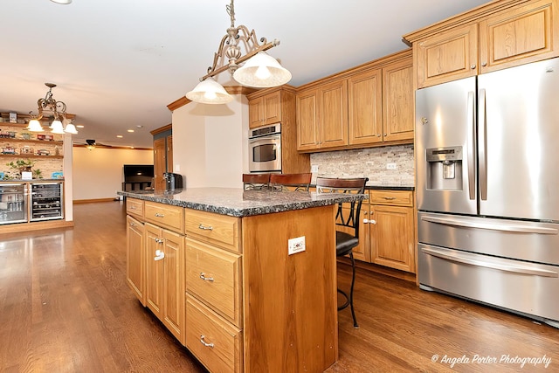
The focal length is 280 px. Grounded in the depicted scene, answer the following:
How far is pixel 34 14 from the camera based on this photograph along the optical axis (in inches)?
87.2

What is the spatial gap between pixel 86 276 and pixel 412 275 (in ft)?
10.6

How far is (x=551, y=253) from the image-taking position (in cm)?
181

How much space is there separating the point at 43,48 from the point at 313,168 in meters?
3.37

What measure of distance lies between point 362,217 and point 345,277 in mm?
629

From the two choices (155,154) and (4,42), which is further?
(155,154)

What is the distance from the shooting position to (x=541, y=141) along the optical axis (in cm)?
184

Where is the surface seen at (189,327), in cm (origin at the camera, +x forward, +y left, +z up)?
(142, 46, -72)

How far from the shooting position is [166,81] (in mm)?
3832

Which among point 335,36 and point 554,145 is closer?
point 554,145

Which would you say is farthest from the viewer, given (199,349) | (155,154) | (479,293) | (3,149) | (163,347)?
(155,154)

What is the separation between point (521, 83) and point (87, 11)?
3251mm

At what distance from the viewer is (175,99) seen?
15.5ft

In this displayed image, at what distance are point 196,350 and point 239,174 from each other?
3.04m

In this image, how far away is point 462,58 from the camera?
2.17 meters

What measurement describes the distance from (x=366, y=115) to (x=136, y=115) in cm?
491

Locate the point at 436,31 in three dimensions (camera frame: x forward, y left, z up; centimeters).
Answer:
(228, -129, 128)

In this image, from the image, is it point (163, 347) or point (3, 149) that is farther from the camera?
point (3, 149)

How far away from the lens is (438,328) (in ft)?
5.90

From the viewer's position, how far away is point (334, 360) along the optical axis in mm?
1449

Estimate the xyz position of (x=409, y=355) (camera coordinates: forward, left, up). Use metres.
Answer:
(1.53, -0.72, -0.93)

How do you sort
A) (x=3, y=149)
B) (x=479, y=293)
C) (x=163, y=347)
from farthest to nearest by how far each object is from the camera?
(x=3, y=149) → (x=479, y=293) → (x=163, y=347)

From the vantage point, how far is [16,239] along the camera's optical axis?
462cm
